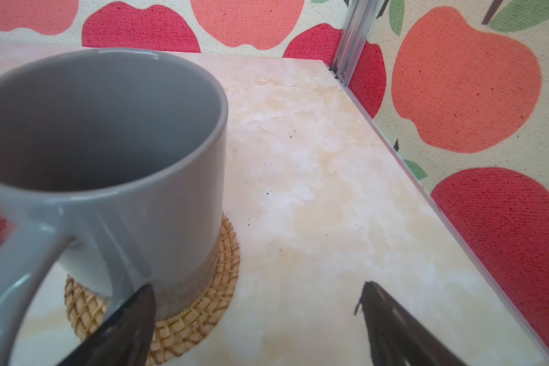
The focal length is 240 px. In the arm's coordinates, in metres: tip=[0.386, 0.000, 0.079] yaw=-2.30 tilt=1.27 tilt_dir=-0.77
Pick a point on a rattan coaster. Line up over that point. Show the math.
Rattan coaster: pixel (185, 328)
Spot straight below the gripper: (240, 339)
Gap right in the image ≈ -0.032 m
Gap up in the image ≈ 0.003 m
Image right, in the arm's axes = (cos(yaw), sin(yaw)) = (cos(-2.30), sin(-2.30)) = (-0.666, -0.746)
Image up, in the arm's axes = (-sin(yaw), cos(yaw)) = (0.746, -0.666)
Move = gap right · image right + gap up · image up = -0.032 · (-0.666, -0.746) + 0.003 · (0.746, -0.666) = (0.024, 0.022) m
Target = tip + move = (0.386, 0.000) + (0.024, 0.022) = (0.410, 0.022) m
Length of the move = √(0.024² + 0.022²) = 0.033 m
Lined up to begin with (within 0.02 m)? 0.033 ≥ 0.02, so no
